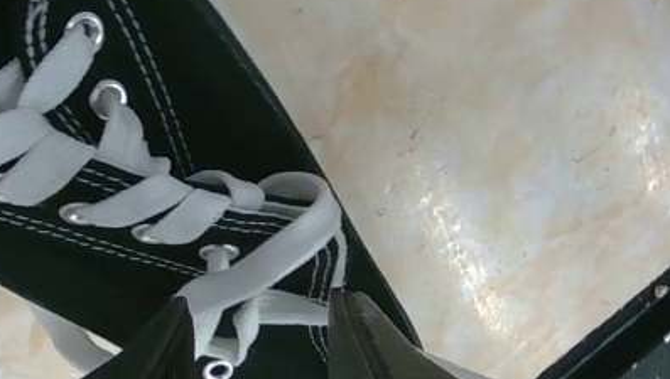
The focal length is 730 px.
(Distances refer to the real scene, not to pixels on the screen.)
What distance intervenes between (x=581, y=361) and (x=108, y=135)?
0.907 ft

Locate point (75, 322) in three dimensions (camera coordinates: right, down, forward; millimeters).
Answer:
(-67, 34, 182)

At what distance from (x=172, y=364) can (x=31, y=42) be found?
7.3cm

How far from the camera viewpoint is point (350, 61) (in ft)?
0.727

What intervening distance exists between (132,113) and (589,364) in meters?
0.278

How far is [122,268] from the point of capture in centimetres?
17.2

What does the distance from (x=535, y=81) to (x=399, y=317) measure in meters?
0.096

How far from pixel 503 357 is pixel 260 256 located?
7.29 inches

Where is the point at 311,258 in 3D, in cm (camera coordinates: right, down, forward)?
(-0.6, 1.7, 18.3)

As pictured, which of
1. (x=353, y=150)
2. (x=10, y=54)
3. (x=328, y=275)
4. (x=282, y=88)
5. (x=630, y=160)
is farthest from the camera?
(x=630, y=160)

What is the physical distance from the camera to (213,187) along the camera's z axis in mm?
166

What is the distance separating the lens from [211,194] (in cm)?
15.8

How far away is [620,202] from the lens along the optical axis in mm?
311

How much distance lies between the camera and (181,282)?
7.17 inches

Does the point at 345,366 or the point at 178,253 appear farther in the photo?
the point at 178,253

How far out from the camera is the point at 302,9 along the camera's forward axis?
0.680ft

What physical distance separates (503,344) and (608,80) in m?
0.116

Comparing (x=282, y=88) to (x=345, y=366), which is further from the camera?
(x=282, y=88)

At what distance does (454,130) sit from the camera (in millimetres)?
252

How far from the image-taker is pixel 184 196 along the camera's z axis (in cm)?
15.4

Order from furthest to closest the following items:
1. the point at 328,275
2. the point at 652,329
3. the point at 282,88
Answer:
the point at 652,329 → the point at 282,88 → the point at 328,275

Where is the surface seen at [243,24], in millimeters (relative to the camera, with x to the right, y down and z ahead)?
(-25, -45, 200)

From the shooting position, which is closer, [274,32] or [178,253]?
[178,253]
